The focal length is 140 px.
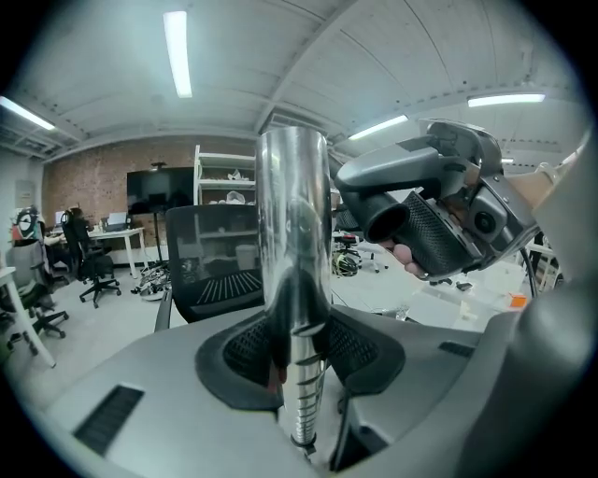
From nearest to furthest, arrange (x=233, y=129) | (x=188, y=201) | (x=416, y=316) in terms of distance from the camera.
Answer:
(x=416, y=316)
(x=188, y=201)
(x=233, y=129)

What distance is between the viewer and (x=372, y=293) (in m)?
1.650

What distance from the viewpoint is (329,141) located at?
342.1cm

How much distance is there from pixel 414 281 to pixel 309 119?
3.708 metres

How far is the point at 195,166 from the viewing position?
6.003ft

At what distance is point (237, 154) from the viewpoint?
2750 millimetres

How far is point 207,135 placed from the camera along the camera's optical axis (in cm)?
236.0

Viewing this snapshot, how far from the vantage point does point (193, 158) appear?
2.313 metres

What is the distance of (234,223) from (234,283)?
11.62 inches

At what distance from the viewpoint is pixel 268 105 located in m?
1.968

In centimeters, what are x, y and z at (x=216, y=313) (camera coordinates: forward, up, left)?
(57.4, -36.1, 38.3)

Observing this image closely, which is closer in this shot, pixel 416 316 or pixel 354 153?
pixel 416 316

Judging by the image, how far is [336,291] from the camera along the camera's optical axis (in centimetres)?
172.9

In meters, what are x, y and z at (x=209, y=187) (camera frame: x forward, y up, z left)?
(2.421, 0.971, 1.694)

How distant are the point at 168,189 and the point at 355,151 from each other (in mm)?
5214

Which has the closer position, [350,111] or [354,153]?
[350,111]

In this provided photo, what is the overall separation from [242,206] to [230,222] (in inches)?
4.45
